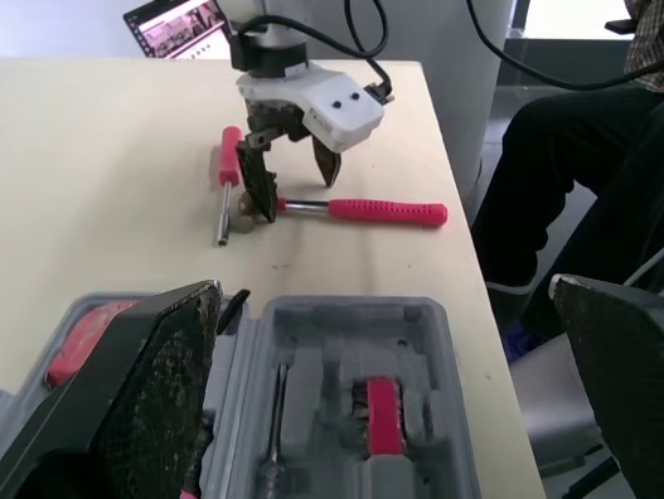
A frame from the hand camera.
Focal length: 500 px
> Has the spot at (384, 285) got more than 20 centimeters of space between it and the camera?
yes
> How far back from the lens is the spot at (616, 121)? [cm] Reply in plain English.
From where the picture was taken, the spot at (616, 121) is about 87 centimeters away.
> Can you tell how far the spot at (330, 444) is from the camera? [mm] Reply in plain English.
The spot at (330, 444) is at a depth of 258 millimeters.
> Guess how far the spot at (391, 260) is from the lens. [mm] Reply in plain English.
The spot at (391, 260) appears at a camera distance of 382 millimeters.
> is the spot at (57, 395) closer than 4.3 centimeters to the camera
no
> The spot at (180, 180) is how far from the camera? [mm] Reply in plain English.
Measured from the camera, the spot at (180, 180) is 472 millimeters away.
